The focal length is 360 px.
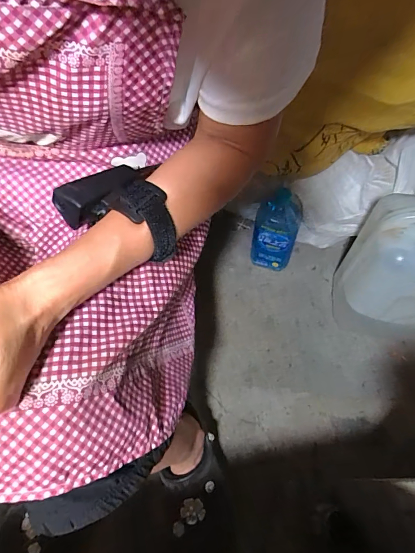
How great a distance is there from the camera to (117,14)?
187mm

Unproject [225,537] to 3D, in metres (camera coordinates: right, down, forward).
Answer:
(0.029, 0.407, 0.559)

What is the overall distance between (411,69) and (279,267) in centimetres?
43.7

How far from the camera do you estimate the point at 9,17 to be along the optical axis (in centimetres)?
17.4

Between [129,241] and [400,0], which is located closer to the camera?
[129,241]

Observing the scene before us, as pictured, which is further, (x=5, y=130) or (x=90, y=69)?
(x=5, y=130)

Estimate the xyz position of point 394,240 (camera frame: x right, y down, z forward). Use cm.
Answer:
(28.1, -5.4, 53.6)

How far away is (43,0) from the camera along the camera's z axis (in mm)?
168

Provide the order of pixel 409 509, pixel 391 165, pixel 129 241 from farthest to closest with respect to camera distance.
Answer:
1. pixel 391 165
2. pixel 409 509
3. pixel 129 241

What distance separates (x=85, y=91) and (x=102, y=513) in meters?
0.310

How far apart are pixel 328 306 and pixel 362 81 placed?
1.434 ft

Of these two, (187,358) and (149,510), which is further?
(149,510)

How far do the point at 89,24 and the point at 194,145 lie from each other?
0.125 metres

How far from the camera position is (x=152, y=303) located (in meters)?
0.311

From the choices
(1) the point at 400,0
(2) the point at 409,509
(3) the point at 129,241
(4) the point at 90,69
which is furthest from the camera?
(1) the point at 400,0

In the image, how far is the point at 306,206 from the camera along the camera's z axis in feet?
2.363

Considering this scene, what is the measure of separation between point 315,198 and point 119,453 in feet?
1.931

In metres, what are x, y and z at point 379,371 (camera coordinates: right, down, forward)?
(0.340, 0.188, 0.708)

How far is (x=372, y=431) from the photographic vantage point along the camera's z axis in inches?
25.57

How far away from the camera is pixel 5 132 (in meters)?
0.278

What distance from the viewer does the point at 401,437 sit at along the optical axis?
0.643m

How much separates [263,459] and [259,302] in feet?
1.014

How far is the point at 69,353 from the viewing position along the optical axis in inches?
10.02
